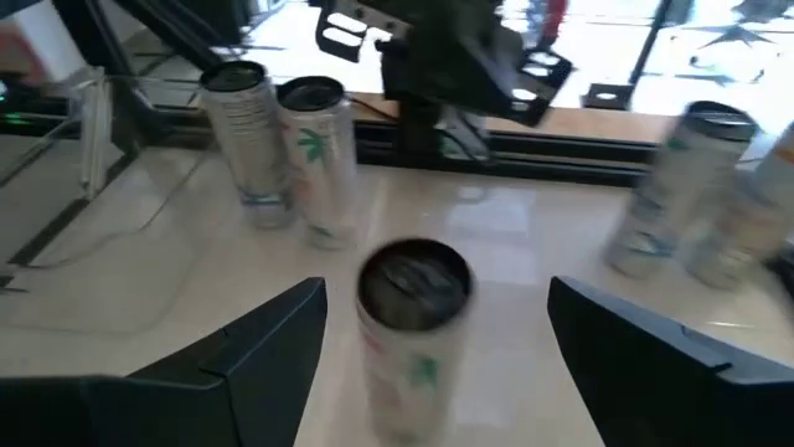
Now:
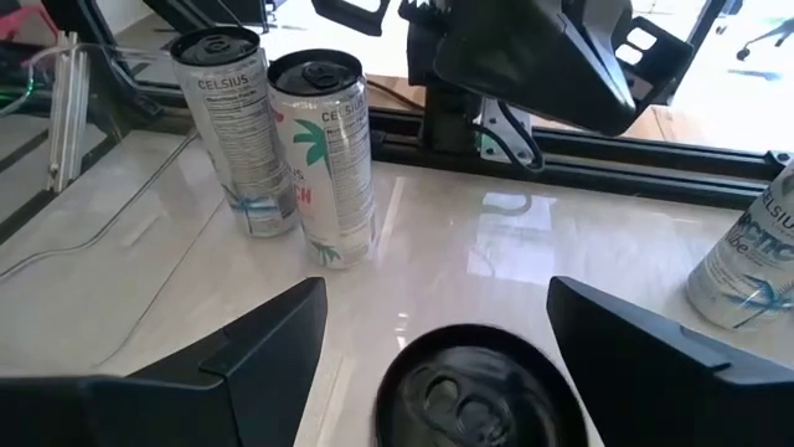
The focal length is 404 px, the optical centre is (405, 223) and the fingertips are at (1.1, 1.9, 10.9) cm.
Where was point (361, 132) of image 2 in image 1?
[348, 138]
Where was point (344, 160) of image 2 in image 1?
[336, 159]
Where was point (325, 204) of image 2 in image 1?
[321, 194]
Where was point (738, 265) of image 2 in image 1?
[635, 225]
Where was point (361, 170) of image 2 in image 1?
[349, 167]
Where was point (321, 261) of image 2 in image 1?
[319, 242]
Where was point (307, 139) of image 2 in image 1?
[308, 143]
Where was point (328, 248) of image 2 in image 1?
[324, 231]
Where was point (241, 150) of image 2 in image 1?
[252, 156]
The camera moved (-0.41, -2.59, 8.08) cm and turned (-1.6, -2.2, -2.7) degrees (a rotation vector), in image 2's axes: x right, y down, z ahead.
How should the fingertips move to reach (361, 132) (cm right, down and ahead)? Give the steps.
Same point in image 1: (348, 138)
Lens distortion: small
With the camera's turn undone = (348, 138) rotated by (1.6, 2.2, 2.7) degrees = (368, 124)
Disparity in y = 124 - 132 = -8 px, too small to triangulate
Depth ~ 24.5 cm
Right of the camera = (x - centre x) * depth / focal length = (361 - 405) * 24.5 / 404 = -2.7 cm
Down from the camera = (y - centre y) * depth / focal length = (132 - 223) * 24.5 / 404 = -5.5 cm
From the fingertips = (right, down, depth) - fingertips = (-2.7, -5.5, 24.5) - (1.1, 1.9, 10.9) = (-3.8, -7.4, 13.6) cm
If I closed now, would that point be between the fingertips? no
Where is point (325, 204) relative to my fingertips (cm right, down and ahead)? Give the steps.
Same point in image 1: (321, 194)
Lens distortion: small
With the camera's turn undone = (321, 194) rotated by (1.6, 2.2, 2.7) degrees = (339, 179)
Disparity in y = 179 - 204 = -25 px
Pixels from centre = 179 - 223 = -44 px
Depth = (focal length * move down - pixels from centre * move ahead) / disparity = (404 * (-2.59) - (-44) * 8.08) / (-25) = (-1046.36 - (-355.52)) / (-25) = -690.84 / (-25) = 27.6 cm
Right of the camera = (x - centre x) * depth / focal length = (325 - 405) * 27.6 / 404 = -5.5 cm
Down from the camera = (y - centre y) * depth / focal length = (204 - 223) * 27.6 / 404 = -1.3 cm
From the fingertips = (right, down, depth) - fingertips = (-5.5, -1.3, 27.6) - (1.1, 1.9, 10.9) = (-6.6, -3.2, 16.7) cm
If I closed now, would that point be between the fingertips? no
